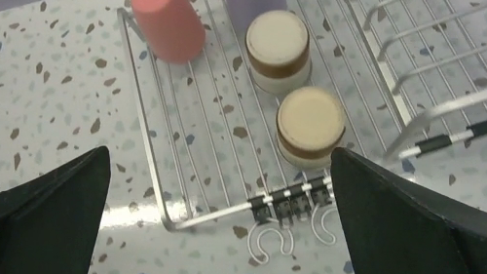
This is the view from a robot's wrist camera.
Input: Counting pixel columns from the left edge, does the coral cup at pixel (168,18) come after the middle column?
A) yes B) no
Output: B
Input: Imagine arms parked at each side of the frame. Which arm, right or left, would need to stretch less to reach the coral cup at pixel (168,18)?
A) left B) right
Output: A
